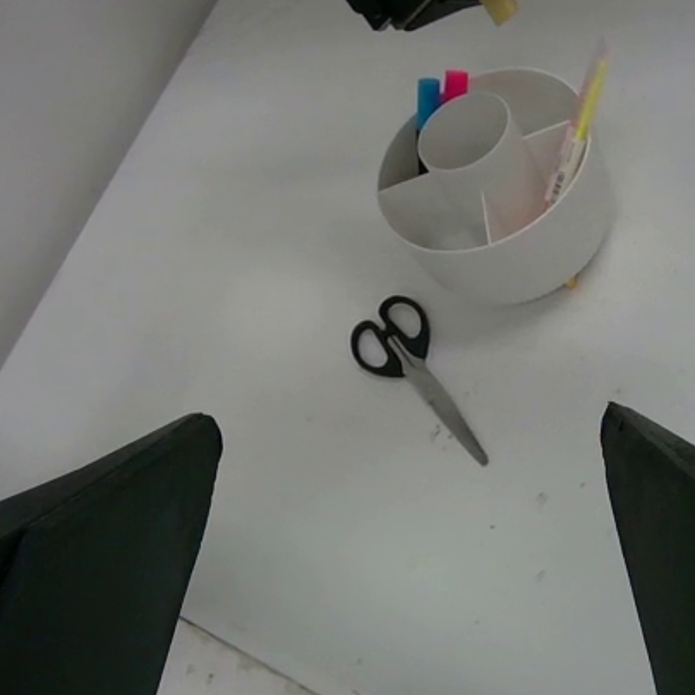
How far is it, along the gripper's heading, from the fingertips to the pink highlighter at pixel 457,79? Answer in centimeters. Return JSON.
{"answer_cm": 34.6}
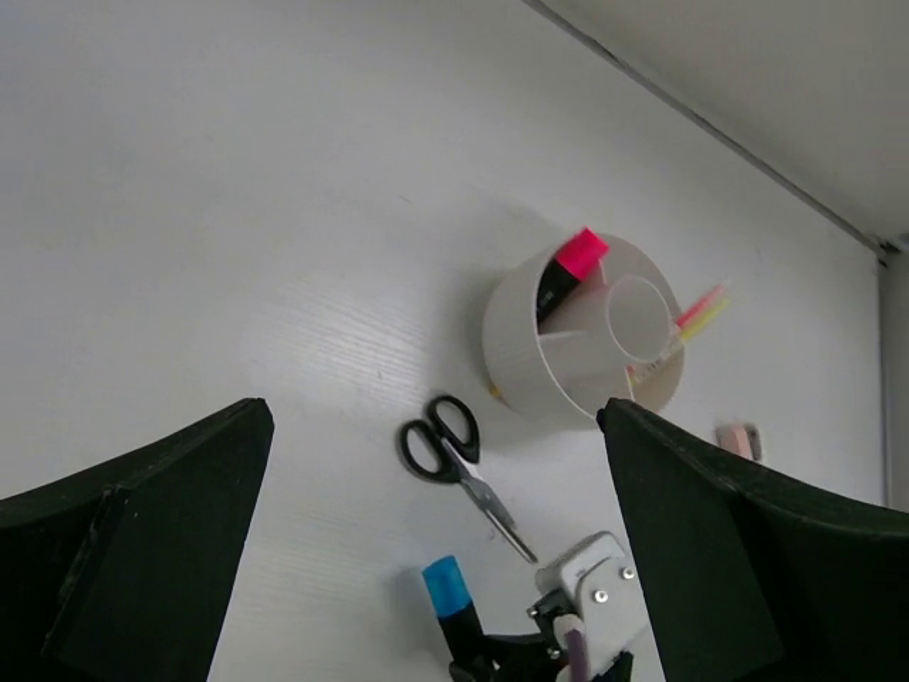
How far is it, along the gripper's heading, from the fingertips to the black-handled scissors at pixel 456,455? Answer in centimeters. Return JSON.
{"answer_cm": 12.4}
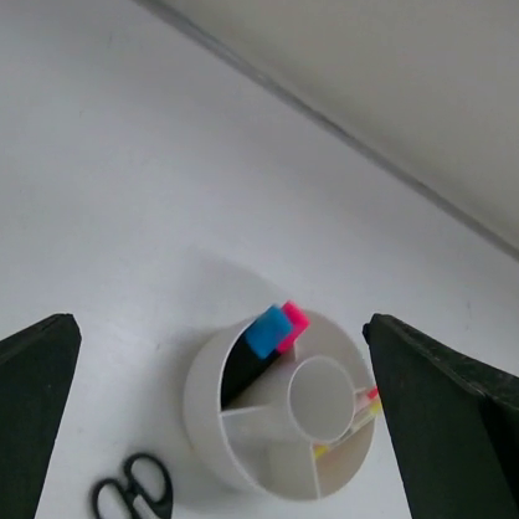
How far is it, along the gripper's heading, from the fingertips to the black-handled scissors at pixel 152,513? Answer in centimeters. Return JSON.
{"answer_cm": 1.1}
